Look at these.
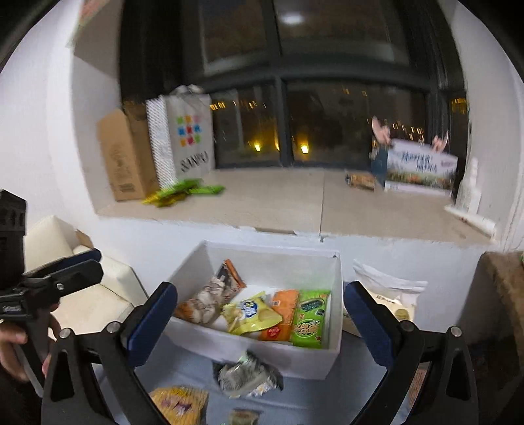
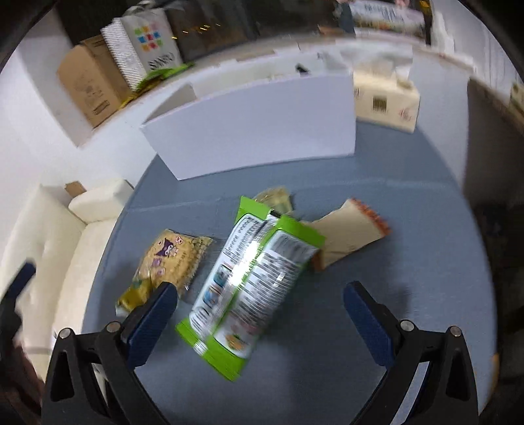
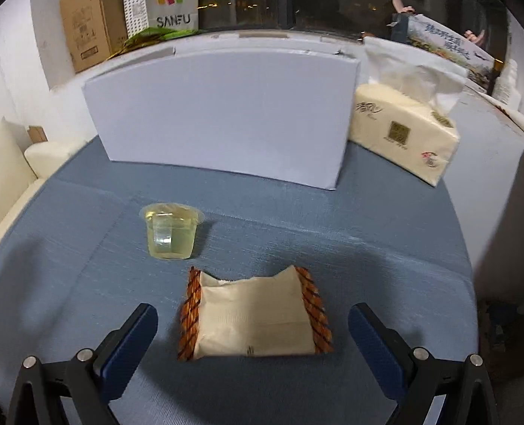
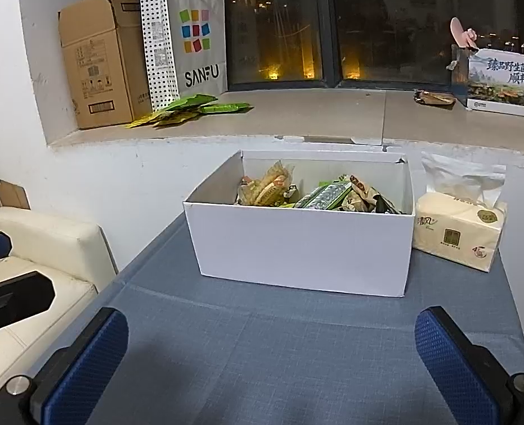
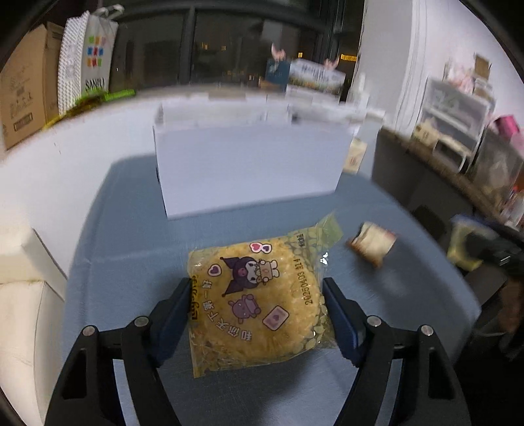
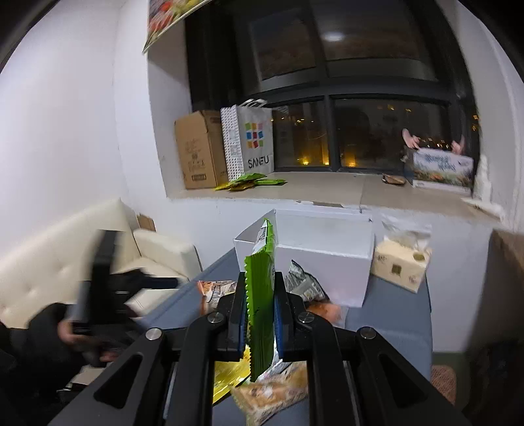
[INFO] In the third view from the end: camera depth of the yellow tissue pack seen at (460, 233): 413 mm
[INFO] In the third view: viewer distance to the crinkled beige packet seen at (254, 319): 114 mm
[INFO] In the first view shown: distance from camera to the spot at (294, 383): 244 mm
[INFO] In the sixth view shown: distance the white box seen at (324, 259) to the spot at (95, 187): 1482 mm
